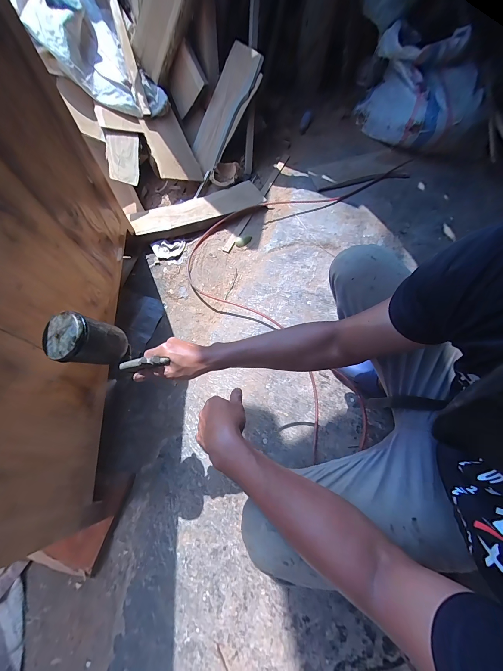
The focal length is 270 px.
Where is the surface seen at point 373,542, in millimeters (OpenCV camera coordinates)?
(147, 251, 329)

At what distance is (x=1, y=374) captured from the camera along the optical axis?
0.46 meters

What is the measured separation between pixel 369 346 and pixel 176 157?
1173 mm

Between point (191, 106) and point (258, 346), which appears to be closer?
point (258, 346)

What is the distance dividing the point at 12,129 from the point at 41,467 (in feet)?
2.17

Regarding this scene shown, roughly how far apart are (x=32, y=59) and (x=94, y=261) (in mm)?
424

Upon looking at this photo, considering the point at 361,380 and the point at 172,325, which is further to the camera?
the point at 172,325

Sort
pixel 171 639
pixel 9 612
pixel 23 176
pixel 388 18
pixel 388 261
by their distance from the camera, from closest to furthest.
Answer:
1. pixel 388 261
2. pixel 23 176
3. pixel 171 639
4. pixel 9 612
5. pixel 388 18

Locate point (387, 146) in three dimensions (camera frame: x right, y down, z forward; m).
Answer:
(0.580, -0.806, 1.156)

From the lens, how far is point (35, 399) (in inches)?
20.77

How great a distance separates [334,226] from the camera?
3.459 ft

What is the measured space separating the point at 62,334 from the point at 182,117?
130.0cm

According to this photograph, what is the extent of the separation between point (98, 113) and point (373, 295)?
127.0 centimetres

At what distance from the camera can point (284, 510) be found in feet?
1.12

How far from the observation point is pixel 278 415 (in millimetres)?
797

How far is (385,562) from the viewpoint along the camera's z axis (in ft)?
1.02

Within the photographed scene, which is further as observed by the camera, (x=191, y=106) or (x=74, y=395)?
(x=191, y=106)

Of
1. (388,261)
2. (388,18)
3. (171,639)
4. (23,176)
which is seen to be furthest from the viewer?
(388,18)

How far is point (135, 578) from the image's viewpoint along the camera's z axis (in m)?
0.66

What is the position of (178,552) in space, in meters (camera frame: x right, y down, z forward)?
(-0.177, 0.530, 0.663)

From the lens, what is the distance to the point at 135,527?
28.03 inches

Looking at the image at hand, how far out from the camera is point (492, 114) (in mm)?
1028

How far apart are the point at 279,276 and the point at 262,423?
0.52 metres
